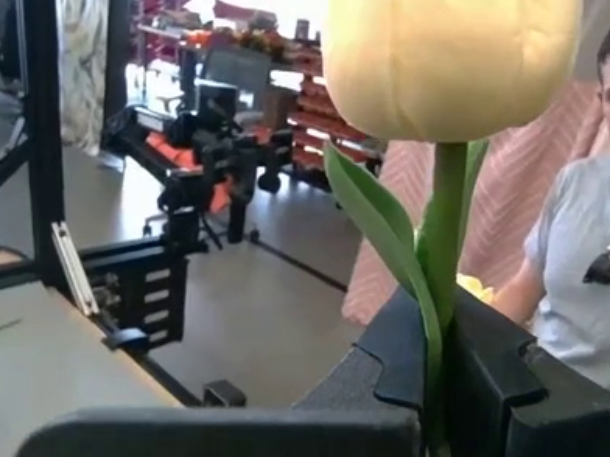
What is the depth value of the spot seen at (448, 27)?
Answer:
6.9 centimeters
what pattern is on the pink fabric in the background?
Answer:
It has a zigzag, chevron-like pattern.
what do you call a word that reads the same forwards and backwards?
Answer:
It's called a palindrome.
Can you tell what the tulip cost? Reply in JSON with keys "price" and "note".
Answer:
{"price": null, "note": "can't tell the price from a photo"}
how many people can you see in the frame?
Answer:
There is one person, partly visible at the right edge.
